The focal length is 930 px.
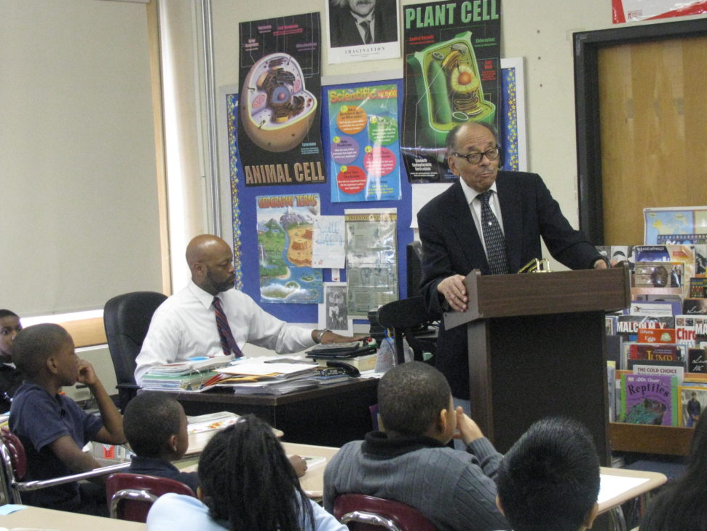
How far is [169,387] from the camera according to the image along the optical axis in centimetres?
358

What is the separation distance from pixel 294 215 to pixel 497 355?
291 centimetres

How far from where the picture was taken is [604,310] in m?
2.42

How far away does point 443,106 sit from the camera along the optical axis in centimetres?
471

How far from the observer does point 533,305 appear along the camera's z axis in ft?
7.63

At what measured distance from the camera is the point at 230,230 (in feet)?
17.9

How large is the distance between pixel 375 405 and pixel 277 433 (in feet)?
3.28

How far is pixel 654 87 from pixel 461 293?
2.40 meters

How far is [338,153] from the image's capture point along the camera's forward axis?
5.10m

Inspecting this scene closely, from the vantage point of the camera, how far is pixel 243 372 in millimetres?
3529

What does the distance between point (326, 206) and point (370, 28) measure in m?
0.99

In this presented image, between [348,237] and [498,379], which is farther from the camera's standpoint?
[348,237]

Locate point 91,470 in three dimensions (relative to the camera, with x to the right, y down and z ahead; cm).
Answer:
(-80, 63, 284)

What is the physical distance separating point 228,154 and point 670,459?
117 inches

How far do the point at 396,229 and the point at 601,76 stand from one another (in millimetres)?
1299

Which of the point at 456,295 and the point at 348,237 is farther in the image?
the point at 348,237

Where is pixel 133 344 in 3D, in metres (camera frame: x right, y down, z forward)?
(-1.01, 0.36, 4.26)

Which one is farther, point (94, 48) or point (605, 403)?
point (94, 48)

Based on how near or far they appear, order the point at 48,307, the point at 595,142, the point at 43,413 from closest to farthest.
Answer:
the point at 43,413, the point at 595,142, the point at 48,307

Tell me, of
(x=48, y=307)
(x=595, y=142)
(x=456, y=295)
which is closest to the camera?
(x=456, y=295)

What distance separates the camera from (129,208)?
5.63 metres

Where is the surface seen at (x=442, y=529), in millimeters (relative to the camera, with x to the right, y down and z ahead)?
(185, 548, 1922)

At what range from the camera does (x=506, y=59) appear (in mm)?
4567
